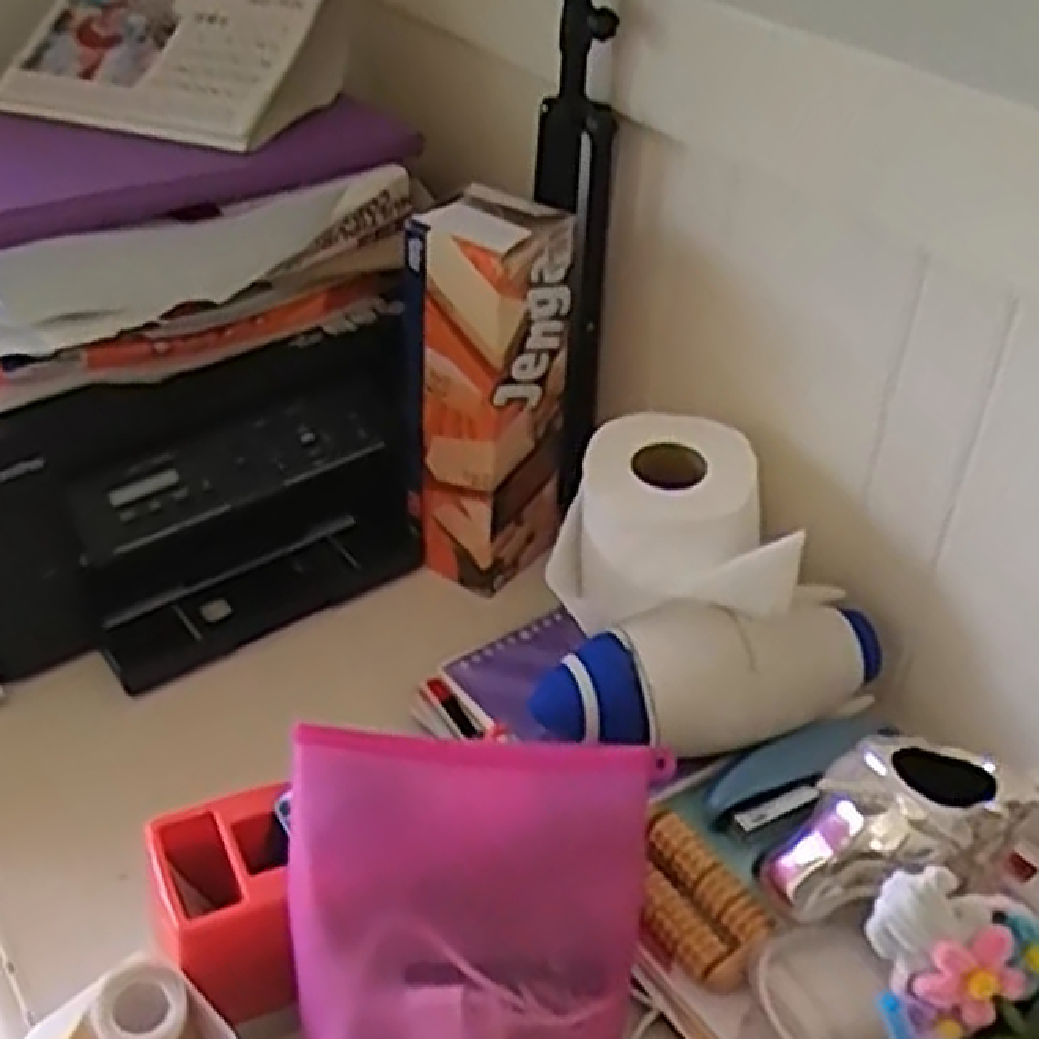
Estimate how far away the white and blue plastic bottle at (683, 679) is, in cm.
68.8
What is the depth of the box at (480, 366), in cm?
83.4
